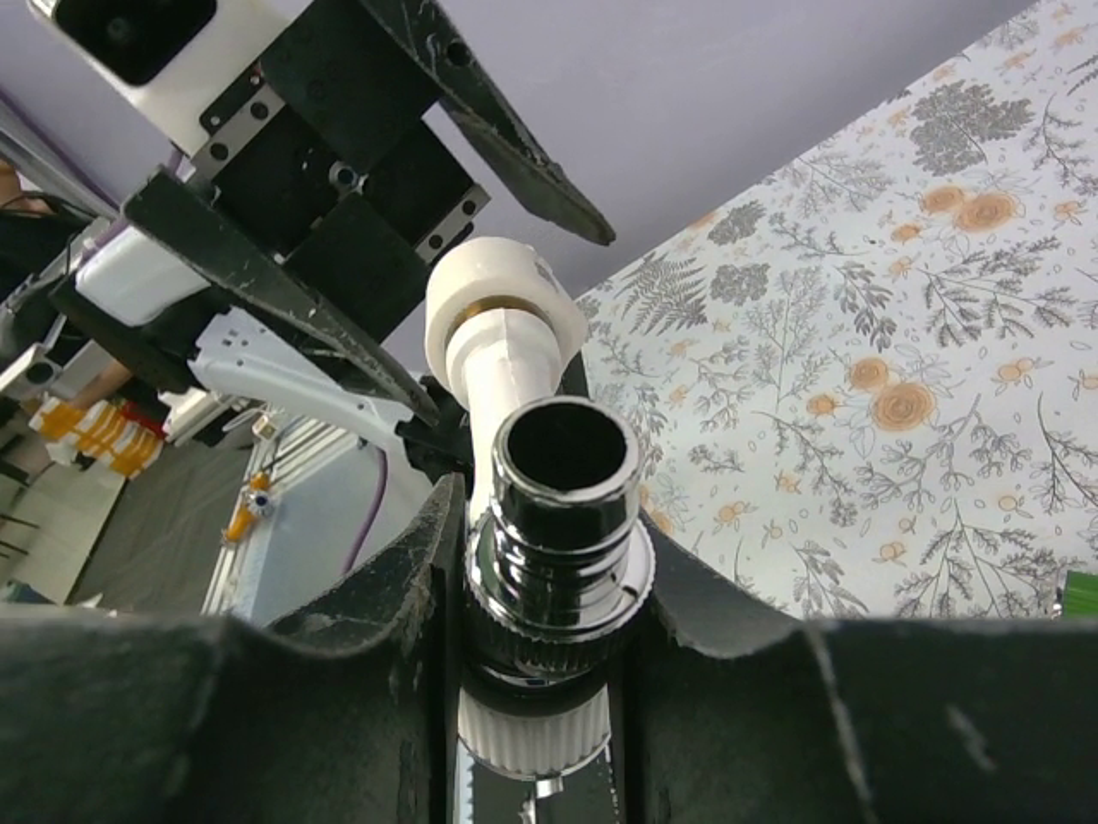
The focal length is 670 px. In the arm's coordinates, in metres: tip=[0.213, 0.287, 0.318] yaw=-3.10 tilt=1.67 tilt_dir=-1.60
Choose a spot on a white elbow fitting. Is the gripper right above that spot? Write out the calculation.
White elbow fitting: pixel (505, 325)
Spot straight below the gripper: (536, 493)
Error right in the image ≈ 0.008 m (as if seen from straight overhead; perspective puts the point's pixel left of the landing spot)
Error up in the image ≈ 0.028 m
Image right, in the arm's axes = (cos(yaw), sin(yaw)) = (cos(-3.10), sin(-3.10)) = (-0.999, -0.042)
Image up, in the arm's axes = (-sin(yaw), cos(yaw)) = (0.042, -0.999)
Move = error right × image right + error up × image up = 0.008 × (-0.999, -0.042) + 0.028 × (0.042, -0.999) = (-0.007, -0.028) m
Goal = tip + move = (0.213, 0.287) + (-0.007, -0.028) = (0.206, 0.259) m
Distance to move = √((-0.007)² + (-0.028)²) = 0.029 m
Lined up (within 0.02 m)? 0.029 ≥ 0.02, so no
